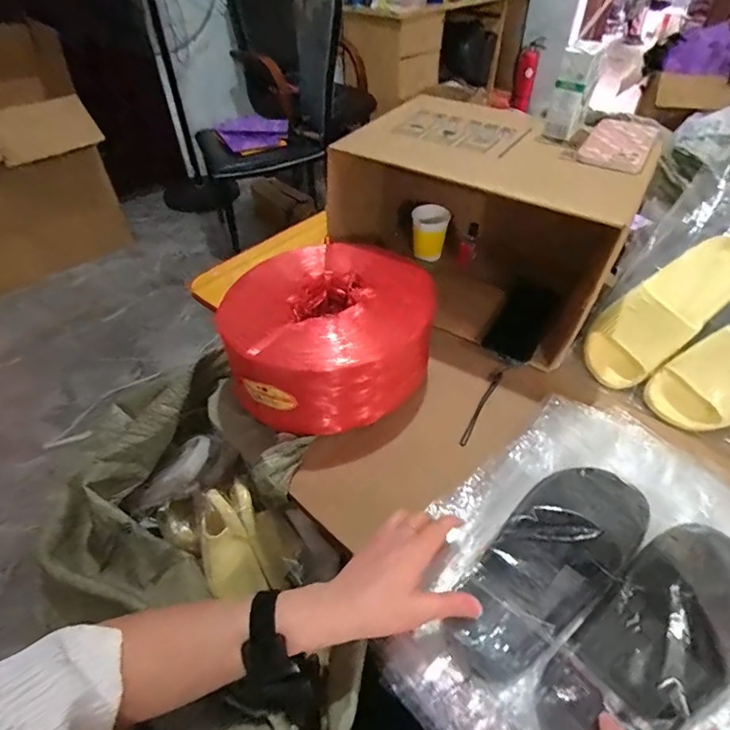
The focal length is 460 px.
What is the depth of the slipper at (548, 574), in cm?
43.7
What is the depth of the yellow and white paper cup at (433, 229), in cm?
85.6
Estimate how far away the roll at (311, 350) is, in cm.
63.1
